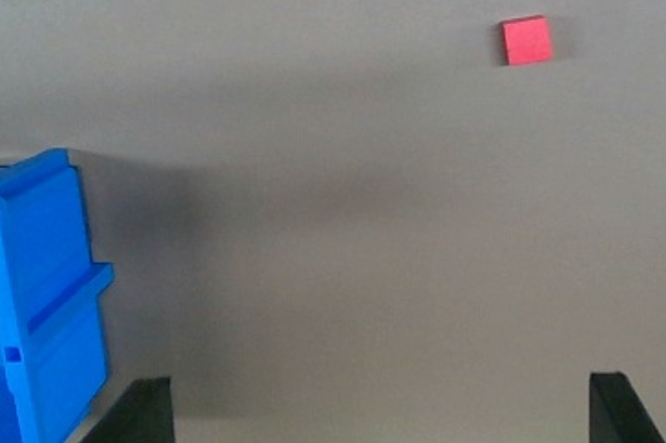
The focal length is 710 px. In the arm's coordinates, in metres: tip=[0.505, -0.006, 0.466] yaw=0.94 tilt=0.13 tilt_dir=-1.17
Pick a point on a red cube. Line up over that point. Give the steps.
Red cube: pixel (528, 39)
Spot straight below the gripper: (446, 79)
Gap right in the image ≈ 0.067 m
Gap up in the image ≈ 0.038 m
Image right, in the arm's axes = (cos(yaw), sin(yaw)) = (cos(0.94), sin(0.94)) = (0.590, 0.808)
Image up, in the arm's axes = (-sin(yaw), cos(yaw)) = (-0.808, 0.590)
Move = gap right × image right + gap up × image up = 0.067 × (0.590, 0.808) + 0.038 × (-0.808, 0.590) = (0.009, 0.077) m
Target = tip + move = (0.505, -0.006) + (0.009, 0.077) = (0.514, 0.071) m
Distance to move = √(0.009² + 0.077²) = 0.078 m
Lined up already (within 0.02 m)? 0.078 ≥ 0.02, so no
